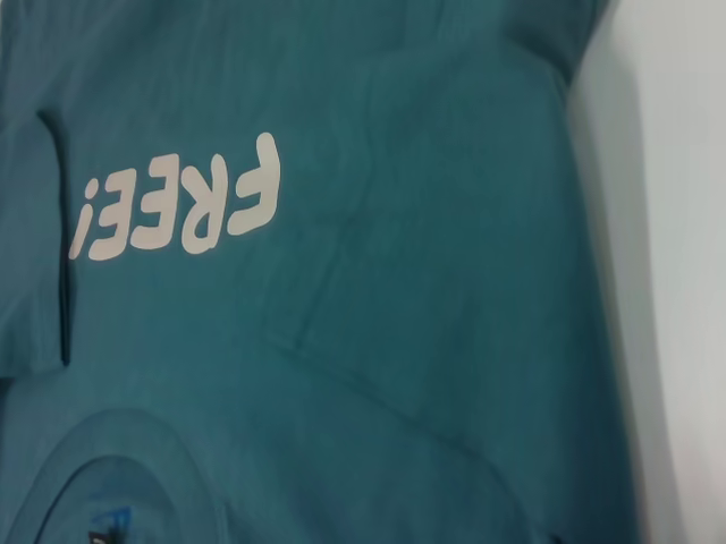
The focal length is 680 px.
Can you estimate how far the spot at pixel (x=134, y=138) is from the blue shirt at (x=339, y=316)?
20.9 cm
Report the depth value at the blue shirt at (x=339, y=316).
28.6 cm
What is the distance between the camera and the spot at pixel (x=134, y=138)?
41.7 cm
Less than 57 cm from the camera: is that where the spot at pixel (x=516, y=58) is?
Yes
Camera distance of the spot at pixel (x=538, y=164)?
23.5 cm
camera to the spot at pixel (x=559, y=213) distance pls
22.5 cm
